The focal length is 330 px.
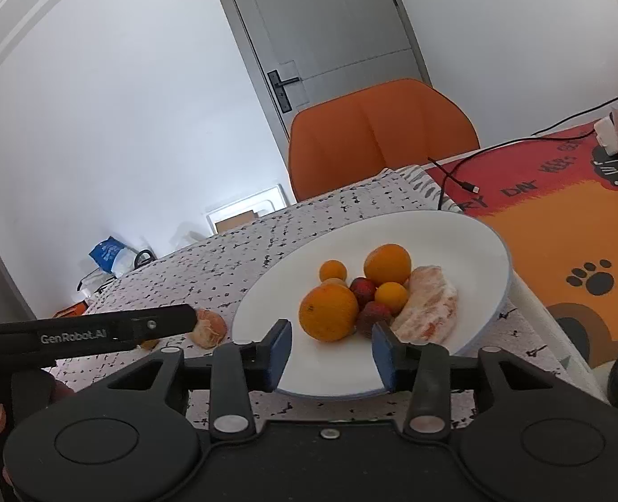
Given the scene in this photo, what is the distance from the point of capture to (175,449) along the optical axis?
0.047m

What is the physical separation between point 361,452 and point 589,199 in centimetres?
37.2

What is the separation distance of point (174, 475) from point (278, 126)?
1.773 metres

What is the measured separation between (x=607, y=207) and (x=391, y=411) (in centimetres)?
29.9

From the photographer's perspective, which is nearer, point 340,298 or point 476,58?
point 340,298

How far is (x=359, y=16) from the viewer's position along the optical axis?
1.405 meters

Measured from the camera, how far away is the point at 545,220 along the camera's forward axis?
0.272 meters

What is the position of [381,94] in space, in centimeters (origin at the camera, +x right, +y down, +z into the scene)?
(18.7, -41.4, 79.9)

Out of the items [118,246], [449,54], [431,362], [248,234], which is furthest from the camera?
[118,246]

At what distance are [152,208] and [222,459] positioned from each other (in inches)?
81.62

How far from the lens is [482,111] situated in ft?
3.694

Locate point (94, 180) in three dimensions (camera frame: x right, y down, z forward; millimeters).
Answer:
(-1375, -443, 1783)

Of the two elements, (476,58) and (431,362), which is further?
(476,58)

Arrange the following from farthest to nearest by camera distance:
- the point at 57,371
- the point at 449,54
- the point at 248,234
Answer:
the point at 449,54 → the point at 248,234 → the point at 57,371

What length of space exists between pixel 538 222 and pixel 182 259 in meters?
0.552

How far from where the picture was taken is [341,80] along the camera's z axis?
1560mm

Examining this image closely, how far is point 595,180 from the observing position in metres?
0.287

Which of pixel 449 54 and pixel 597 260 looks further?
pixel 449 54

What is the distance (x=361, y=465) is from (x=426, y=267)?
215mm

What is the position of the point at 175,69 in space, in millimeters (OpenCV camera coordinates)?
(-742, -980, 1527)

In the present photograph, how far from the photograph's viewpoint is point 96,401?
5.7cm

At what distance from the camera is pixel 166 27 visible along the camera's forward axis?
1413mm

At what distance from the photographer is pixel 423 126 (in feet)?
2.519
